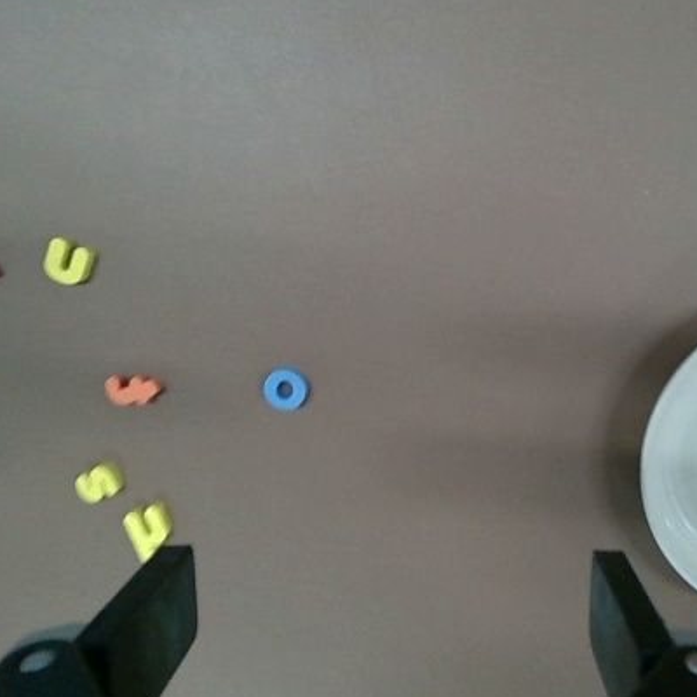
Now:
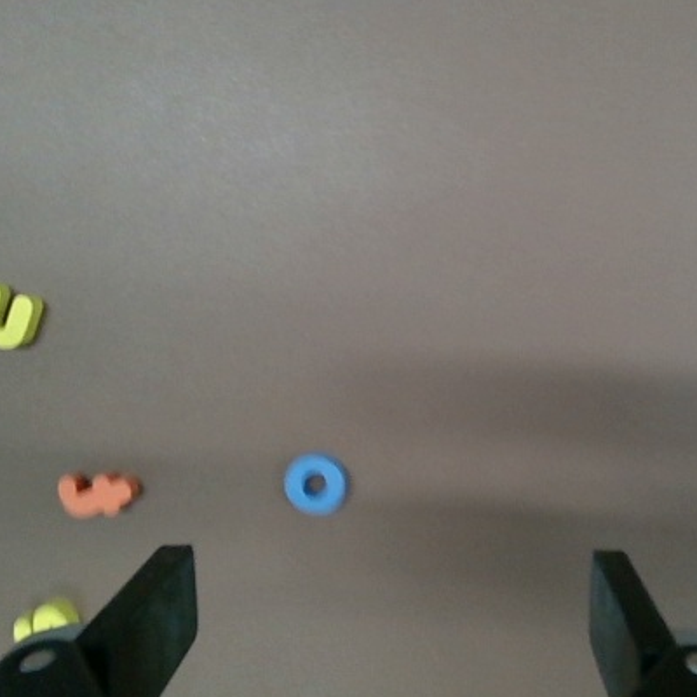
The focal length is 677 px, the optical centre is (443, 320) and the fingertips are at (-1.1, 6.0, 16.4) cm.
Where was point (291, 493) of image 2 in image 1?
[267, 394]
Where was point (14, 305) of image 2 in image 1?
[75, 254]
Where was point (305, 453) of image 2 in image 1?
[280, 367]
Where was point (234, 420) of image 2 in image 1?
[229, 341]
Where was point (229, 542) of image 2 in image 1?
[223, 428]
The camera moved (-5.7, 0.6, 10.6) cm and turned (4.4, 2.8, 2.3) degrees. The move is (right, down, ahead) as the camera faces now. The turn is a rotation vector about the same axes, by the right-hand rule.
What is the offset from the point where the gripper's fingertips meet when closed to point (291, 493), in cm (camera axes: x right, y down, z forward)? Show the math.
Match in image 1: (267, 394)
Lens distortion: small
Corrected for the turn = (267, 394) rotated by (-4.4, -2.8, -2.3) degrees = (233, 456)
Disparity in x = 233 − 291 = -58 px
Pixels from centre = 233 − 443 = -210 px
Depth = (focal length × move right − pixels from centre × move ahead) / disparity = (677 × (-5.7) − (-210) × 10.6) / (-58) = (-3858.9 − (-2226)) / (-58) = -1632.9 / (-58) = 28.2 cm
Right of the camera = (x − centre x) × depth / focal length = (291 − 443) × 28.2 / 677 = -6.3 cm
Down from the camera = (y − centre y) × depth / focal length = (493 − 320) × 28.2 / 677 = 7.2 cm
Offset = (right, down, depth) − fingertips = (-6.3, 7.2, 28.2) − (-1.1, 6.0, 16.4) = (-5.2, 1.2, 11.8) cm
Between the fingers? no
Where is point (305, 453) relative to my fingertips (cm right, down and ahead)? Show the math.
Match in image 1: (280, 367)
Lens distortion: small
Corrected for the turn = (280, 367) rotated by (-4.4, -2.8, -2.3) degrees = (246, 428)
Disparity in x = 246 − 305 = -59 px
Pixels from centre = 246 − 443 = -197 px
Depth = (focal length × move right − pixels from centre × move ahead) / disparity = (677 × (-5.7) − (-197) × 10.6) / (-59) = (-3858.9 − (-2088.2)) / (-59) = -1770.7 / (-59) = 30.0 cm
Right of the camera = (x − centre x) × depth / focal length = (305 − 443) × 30.0 / 677 = -6.1 cm
Down from the camera = (y − centre y) × depth / focal length = (453 − 320) × 30.0 / 677 = 5.9 cm
Offset = (right, down, depth) − fingertips = (-6.1, 5.9, 30.0) − (-1.1, 6.0, 16.4) = (-5.0, -0.1, 13.6) cm
Between the fingers? no
